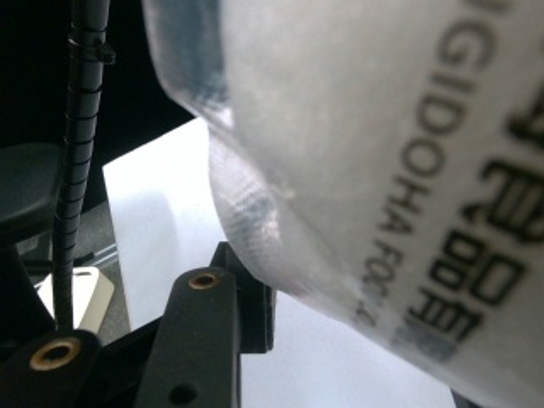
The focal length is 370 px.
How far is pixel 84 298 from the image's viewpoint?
1.07 m

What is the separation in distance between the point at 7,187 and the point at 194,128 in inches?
6.90

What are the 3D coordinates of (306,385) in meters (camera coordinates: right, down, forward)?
(0.019, 0.096, 0.194)

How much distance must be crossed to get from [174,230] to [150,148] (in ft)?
0.39

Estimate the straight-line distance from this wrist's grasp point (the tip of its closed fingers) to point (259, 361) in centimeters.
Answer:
13.1

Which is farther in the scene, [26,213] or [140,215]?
[140,215]

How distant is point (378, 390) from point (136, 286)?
0.589 ft

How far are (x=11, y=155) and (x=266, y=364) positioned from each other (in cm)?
22.3

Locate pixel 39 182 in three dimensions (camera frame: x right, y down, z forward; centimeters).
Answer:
(-14.5, -1.3, 24.1)

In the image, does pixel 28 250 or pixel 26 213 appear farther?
pixel 28 250

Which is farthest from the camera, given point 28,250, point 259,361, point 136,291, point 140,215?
point 28,250

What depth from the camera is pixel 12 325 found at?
0.30 m

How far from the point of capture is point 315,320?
215mm

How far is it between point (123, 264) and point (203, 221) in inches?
2.71

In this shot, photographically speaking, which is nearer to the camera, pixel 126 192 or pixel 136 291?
pixel 136 291

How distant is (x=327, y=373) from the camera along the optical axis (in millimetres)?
194

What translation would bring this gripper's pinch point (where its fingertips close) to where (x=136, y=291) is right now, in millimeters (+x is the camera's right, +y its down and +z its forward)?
(-112, 56, 159)

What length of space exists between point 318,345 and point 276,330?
0.091 feet

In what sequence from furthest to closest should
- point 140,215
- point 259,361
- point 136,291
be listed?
1. point 140,215
2. point 136,291
3. point 259,361

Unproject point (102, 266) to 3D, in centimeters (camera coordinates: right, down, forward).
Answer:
(-53.5, 19.7, 121.0)

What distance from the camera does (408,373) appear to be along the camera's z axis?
18.1 centimetres

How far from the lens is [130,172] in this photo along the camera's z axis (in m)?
0.36

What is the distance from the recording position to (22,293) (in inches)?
11.41

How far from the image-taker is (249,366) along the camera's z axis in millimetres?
210

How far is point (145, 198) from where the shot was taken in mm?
333
